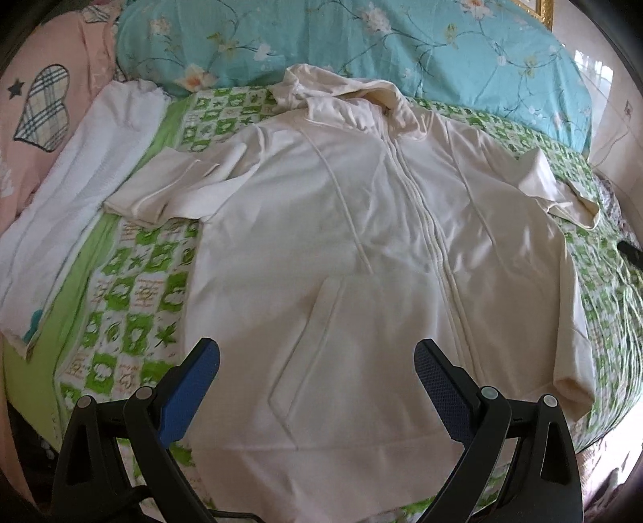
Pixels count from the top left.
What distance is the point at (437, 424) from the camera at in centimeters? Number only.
14.1
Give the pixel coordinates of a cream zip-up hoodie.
(362, 250)
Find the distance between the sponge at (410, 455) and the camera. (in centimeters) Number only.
no sponge in view
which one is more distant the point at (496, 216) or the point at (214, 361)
point at (496, 216)
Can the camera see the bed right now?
yes
